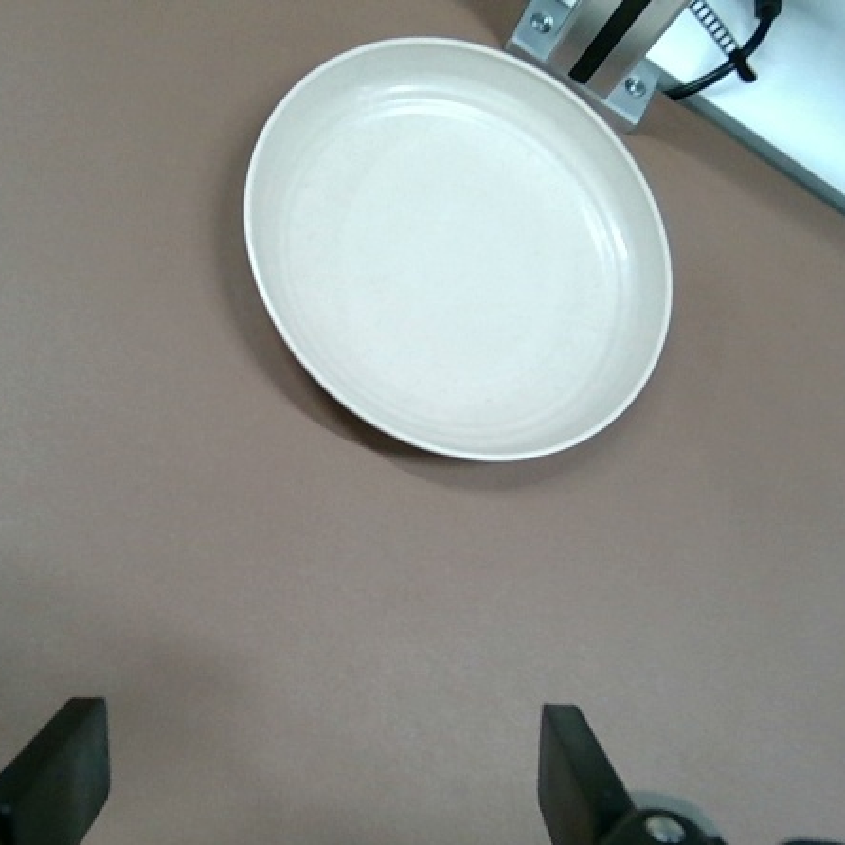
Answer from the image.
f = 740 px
How far are the gripper fingertips from the cream-white plate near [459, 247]?
A: 154 mm B: 244 mm
Answer:
B
The metal bracket is on the left or the right of the end effector?
A: left B: right
Answer:
B
up or down in the picture so the gripper points at the metal bracket
A: down B: up
Answer:
B
What distance along the pointing axis separates the jaws from the metal bracket?
A: 59 mm B: 220 mm C: 425 mm D: 114 mm
Answer:
B
